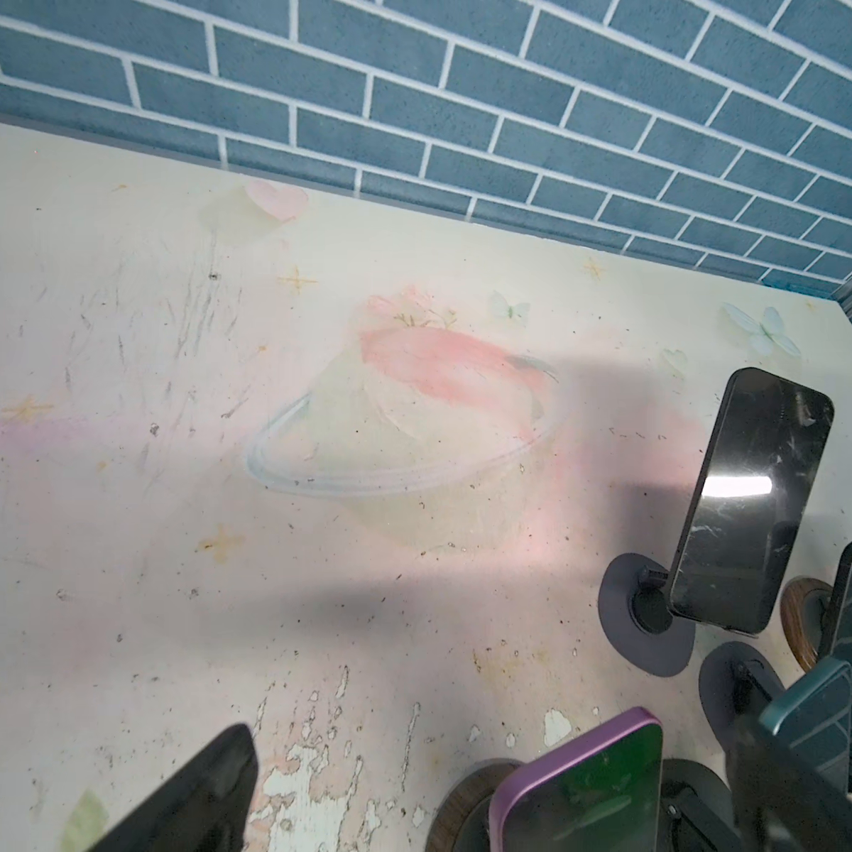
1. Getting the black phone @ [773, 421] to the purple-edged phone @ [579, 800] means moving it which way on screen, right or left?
left
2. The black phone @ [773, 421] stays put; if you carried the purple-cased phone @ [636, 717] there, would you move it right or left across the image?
right
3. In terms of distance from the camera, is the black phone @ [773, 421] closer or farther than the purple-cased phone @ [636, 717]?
farther
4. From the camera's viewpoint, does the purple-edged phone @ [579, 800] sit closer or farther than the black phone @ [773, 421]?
closer
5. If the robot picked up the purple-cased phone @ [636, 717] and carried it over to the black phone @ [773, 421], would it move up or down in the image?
up
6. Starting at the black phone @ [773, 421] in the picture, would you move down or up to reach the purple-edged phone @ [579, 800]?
down
